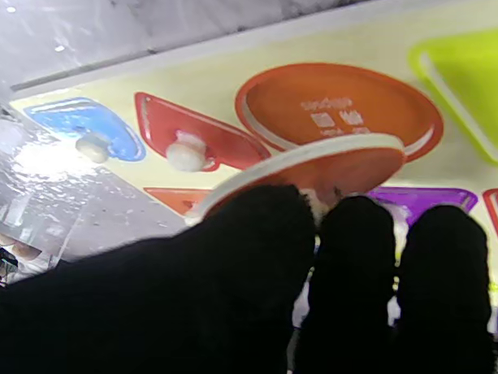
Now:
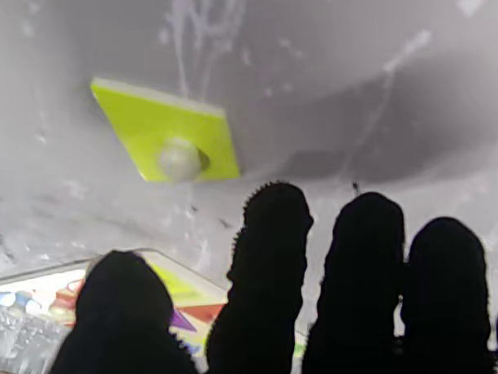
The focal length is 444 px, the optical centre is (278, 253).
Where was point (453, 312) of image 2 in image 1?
moved
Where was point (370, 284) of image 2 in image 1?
moved
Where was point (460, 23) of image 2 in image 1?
out of view
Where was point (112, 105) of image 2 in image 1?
out of view
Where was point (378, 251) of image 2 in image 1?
moved
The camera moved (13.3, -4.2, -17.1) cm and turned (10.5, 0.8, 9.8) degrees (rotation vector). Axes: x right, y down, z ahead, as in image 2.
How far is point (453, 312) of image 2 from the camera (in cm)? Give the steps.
In image 1: it moved, so can't triangulate
Estimated depth: about 10.3 cm
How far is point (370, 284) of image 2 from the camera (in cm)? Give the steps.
In image 1: it moved, so can't triangulate
Estimated depth: about 10.7 cm
